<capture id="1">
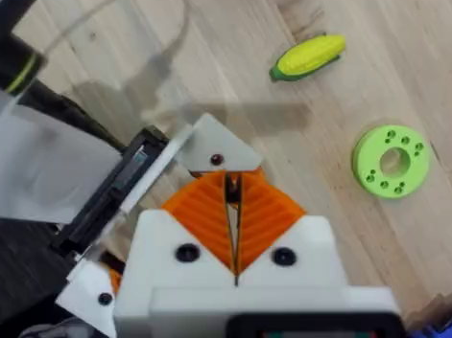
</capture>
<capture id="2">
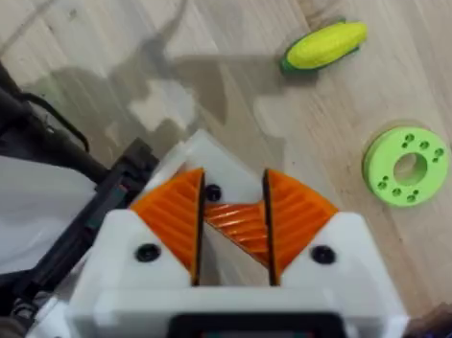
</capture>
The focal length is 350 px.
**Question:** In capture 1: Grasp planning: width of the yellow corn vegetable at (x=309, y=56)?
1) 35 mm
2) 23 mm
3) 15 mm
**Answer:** 1

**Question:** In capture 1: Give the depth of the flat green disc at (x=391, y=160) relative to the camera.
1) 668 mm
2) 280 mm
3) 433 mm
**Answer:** 3

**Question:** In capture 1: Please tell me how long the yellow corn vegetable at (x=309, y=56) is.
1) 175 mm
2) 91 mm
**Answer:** 2

